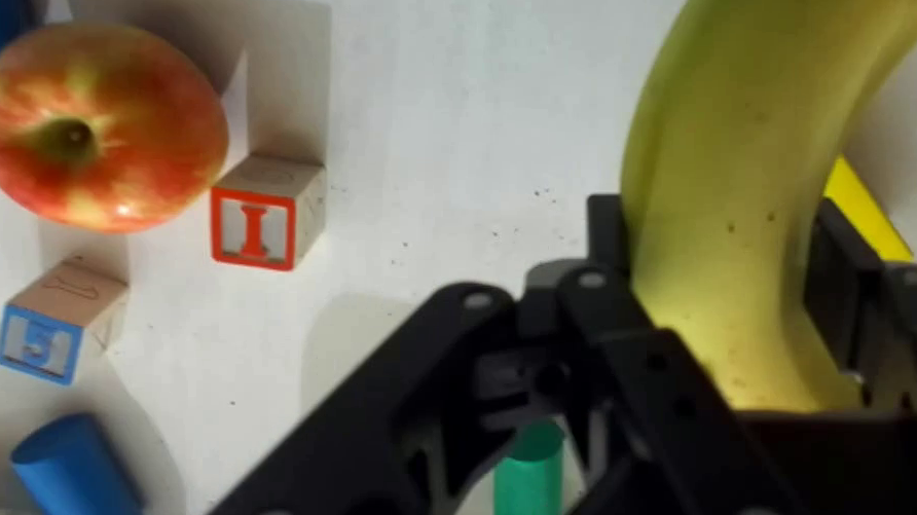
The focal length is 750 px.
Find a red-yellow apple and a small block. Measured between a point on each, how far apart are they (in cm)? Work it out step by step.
Red-yellow apple: at (100, 121), depth ≈ 22.3 cm
Small block: at (269, 196), depth ≈ 25.7 cm
Offset in the image plane ≈ 4.3 cm
Depth offset = 25.7 − 22.3 = 3.4 cm
Distance = √(offset in the image plane² + depth offset²) = √(4.3² + 3.4²) = 5.5 cm
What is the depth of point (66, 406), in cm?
33.2
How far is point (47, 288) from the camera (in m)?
0.288
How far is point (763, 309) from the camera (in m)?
0.150
